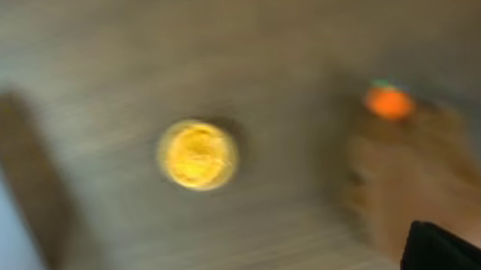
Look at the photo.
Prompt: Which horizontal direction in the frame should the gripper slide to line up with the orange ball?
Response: Right.

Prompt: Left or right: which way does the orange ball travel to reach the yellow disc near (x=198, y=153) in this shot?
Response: Left.

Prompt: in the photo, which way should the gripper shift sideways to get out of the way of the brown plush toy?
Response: Left.

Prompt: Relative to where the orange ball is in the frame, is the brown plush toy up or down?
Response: Down.

